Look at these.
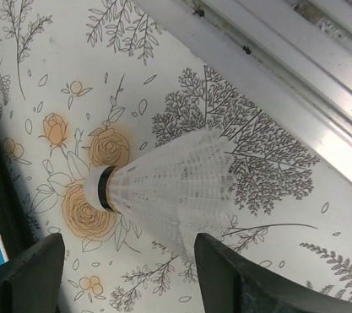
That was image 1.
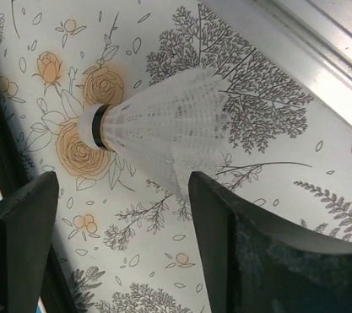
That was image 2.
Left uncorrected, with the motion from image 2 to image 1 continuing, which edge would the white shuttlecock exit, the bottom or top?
Bottom
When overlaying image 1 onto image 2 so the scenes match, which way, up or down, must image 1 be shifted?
Up
